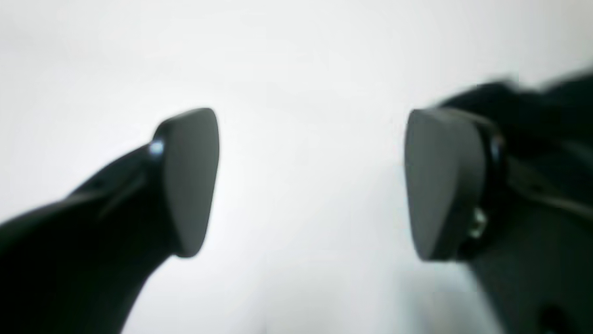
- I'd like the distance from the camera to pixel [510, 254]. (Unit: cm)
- about 7 centimeters
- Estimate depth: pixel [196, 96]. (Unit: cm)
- about 24 centimeters
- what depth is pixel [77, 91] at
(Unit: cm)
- about 24 centimeters
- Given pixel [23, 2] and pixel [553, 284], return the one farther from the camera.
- pixel [23, 2]
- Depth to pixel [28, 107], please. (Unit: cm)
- about 23 centimeters
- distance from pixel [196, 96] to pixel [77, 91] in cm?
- about 8 centimeters
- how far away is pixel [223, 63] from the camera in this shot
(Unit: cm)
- about 26 centimeters
